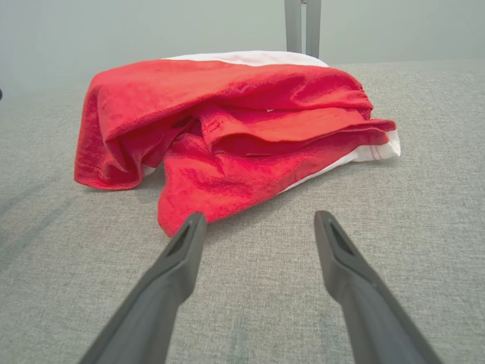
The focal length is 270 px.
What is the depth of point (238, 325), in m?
0.158
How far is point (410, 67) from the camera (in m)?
0.346
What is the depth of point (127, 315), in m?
0.066
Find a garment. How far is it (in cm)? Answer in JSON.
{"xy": [227, 121], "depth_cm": 17.9}
